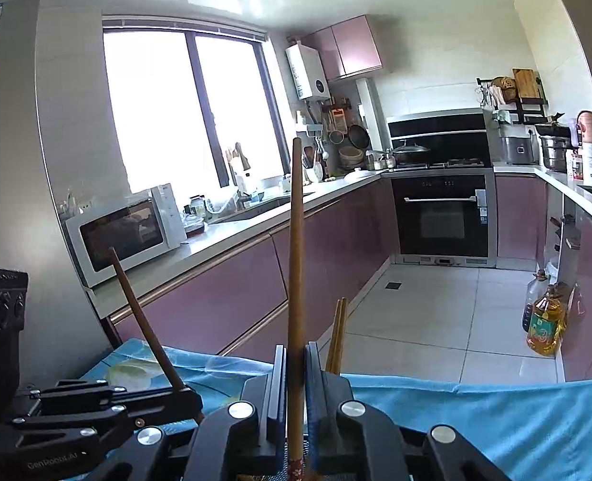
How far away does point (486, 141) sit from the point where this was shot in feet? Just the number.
6.5
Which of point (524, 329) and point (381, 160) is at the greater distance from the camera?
point (381, 160)
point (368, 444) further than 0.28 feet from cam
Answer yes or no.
no
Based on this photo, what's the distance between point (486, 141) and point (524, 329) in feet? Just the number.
5.1
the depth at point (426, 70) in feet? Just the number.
7.1
